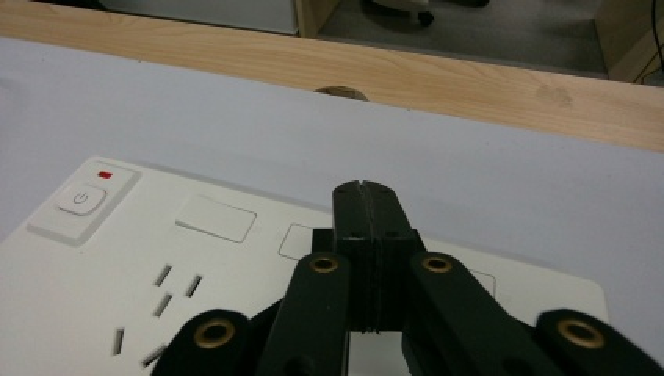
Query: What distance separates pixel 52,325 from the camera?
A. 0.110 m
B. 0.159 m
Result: A
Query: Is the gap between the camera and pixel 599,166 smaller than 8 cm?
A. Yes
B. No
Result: B
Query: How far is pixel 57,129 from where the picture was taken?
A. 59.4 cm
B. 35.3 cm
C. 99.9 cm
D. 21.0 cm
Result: D
